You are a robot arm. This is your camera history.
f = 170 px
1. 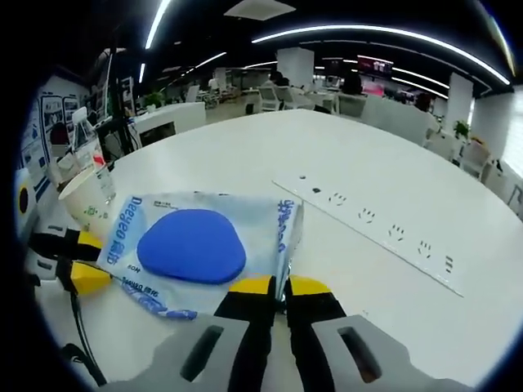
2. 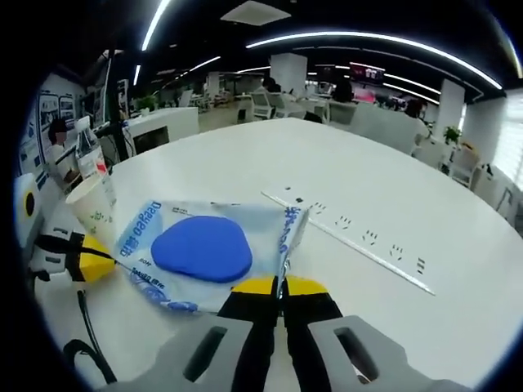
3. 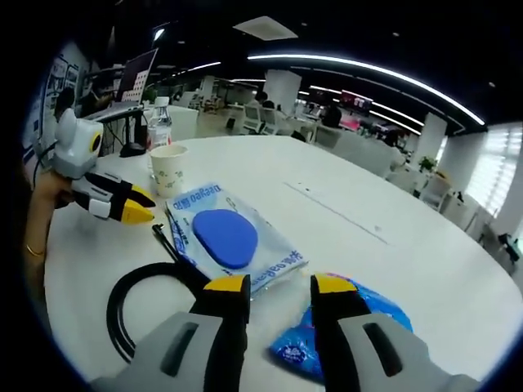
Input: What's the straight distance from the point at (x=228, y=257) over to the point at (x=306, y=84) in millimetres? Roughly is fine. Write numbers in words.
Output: Five thousand eight hundred thirty-nine millimetres
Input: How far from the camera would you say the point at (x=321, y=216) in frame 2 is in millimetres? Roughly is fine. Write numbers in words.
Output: Two hundred thirty millimetres
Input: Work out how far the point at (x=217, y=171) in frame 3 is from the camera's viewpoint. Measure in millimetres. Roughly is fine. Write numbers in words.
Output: Four hundred fourteen millimetres
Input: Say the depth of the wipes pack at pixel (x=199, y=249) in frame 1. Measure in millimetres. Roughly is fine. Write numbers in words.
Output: One hundred thirty millimetres
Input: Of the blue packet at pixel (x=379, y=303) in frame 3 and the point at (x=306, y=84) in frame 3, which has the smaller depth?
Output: The blue packet at pixel (x=379, y=303) in frame 3
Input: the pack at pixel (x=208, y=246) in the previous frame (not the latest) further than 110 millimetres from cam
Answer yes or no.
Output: Yes
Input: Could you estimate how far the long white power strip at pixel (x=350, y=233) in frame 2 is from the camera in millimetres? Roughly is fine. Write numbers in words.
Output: Two hundred six millimetres
